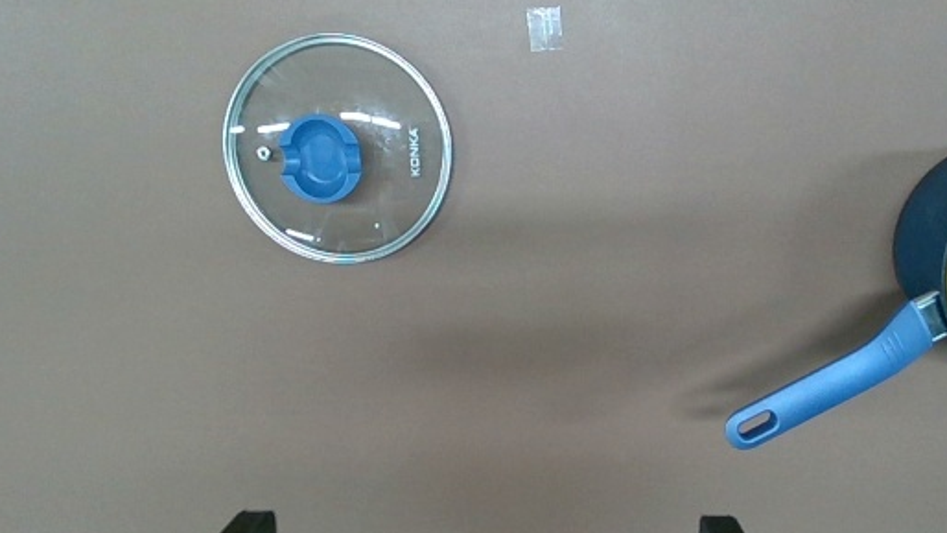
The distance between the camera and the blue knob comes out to 49.7 centimetres.
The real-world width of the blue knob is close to 5.4 centimetres.
